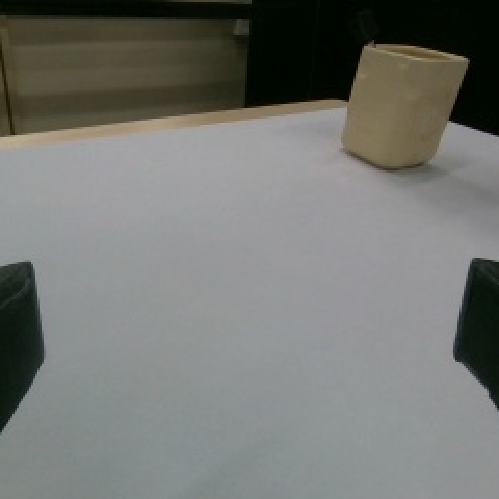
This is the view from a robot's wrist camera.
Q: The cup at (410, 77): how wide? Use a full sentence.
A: The real width of the cup at (410, 77) is roughly 0.095 meters.
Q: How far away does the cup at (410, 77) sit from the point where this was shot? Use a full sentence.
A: The image puts the cup at (410, 77) at a depth of 0.412 meters.
